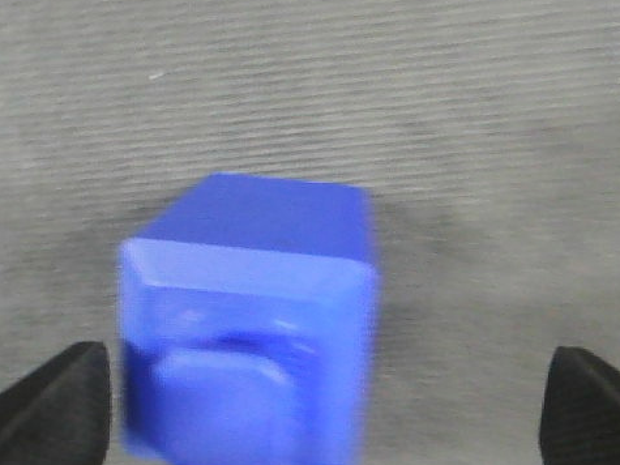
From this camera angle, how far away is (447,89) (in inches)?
7.19

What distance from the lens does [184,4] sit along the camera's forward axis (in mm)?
184

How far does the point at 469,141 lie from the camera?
0.609 feet

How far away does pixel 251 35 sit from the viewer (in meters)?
0.18

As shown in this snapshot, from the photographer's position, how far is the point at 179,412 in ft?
0.38

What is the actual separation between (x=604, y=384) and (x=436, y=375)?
109 millimetres

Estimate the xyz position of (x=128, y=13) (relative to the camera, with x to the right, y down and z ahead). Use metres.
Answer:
(-0.051, -0.062, 0.186)

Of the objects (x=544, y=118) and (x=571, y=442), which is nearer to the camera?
(x=571, y=442)

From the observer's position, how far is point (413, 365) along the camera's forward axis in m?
0.20

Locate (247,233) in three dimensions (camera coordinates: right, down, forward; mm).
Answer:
(-13, 0, 132)

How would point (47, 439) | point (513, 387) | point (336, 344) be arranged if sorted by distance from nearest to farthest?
1. point (47, 439)
2. point (336, 344)
3. point (513, 387)

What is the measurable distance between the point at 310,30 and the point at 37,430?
13.0 centimetres

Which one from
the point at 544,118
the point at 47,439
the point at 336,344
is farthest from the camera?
the point at 544,118

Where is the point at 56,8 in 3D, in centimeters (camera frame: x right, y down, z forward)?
(-7.2, -6.4, 18.8)

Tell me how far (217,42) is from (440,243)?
8.8cm

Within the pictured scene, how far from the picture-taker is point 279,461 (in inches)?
4.65

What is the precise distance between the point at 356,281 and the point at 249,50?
0.309 ft

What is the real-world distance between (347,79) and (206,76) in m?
0.04

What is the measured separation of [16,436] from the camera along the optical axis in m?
0.09

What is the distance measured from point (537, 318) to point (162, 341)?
0.12 meters

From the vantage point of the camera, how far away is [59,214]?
20.3 centimetres

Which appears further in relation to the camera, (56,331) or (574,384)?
(56,331)

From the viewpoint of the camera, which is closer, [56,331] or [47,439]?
[47,439]
